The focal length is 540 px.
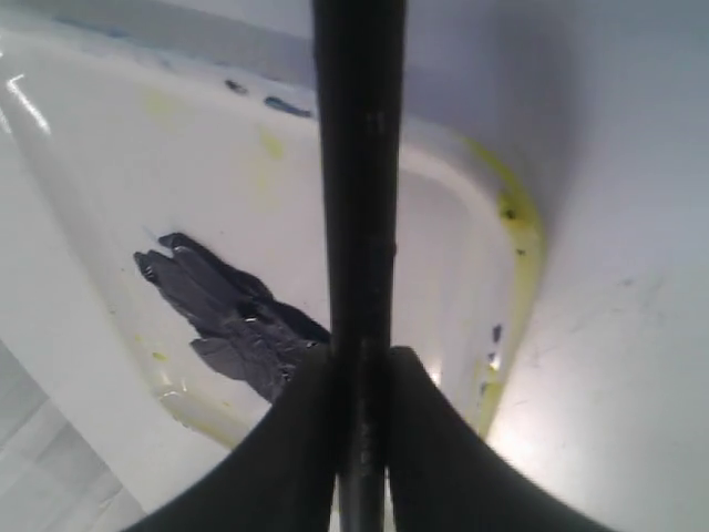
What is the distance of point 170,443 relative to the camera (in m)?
0.45

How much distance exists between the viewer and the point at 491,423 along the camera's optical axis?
0.18 metres

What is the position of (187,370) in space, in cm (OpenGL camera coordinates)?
(-9.2, -7.2, -30.6)

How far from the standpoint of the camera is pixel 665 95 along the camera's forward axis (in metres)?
0.09

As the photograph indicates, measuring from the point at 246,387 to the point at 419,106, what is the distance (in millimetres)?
202

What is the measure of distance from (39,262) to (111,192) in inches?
5.57

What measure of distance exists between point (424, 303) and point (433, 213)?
1.40 inches

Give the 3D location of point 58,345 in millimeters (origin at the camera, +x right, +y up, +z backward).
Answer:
(-230, -81, -429)

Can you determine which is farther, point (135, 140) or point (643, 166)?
point (135, 140)

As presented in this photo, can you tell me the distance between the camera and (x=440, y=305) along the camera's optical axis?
15.6 cm

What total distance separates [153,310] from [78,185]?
7.4cm

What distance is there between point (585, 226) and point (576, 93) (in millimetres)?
31

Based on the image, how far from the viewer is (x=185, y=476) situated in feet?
1.64

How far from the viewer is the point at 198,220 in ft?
0.64

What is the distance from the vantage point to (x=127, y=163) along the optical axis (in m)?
0.19

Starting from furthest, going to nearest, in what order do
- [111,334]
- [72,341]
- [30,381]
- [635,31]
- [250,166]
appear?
[30,381] → [72,341] → [111,334] → [250,166] → [635,31]

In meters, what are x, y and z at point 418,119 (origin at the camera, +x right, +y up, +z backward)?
(0.013, 0.025, -0.113)

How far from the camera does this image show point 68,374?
0.48 meters

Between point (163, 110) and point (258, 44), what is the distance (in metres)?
0.05

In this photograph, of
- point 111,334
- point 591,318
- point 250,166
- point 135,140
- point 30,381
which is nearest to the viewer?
point 591,318

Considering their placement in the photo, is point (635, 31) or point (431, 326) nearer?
point (635, 31)

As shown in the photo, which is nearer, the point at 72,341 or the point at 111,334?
the point at 111,334

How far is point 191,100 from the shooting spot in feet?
0.50
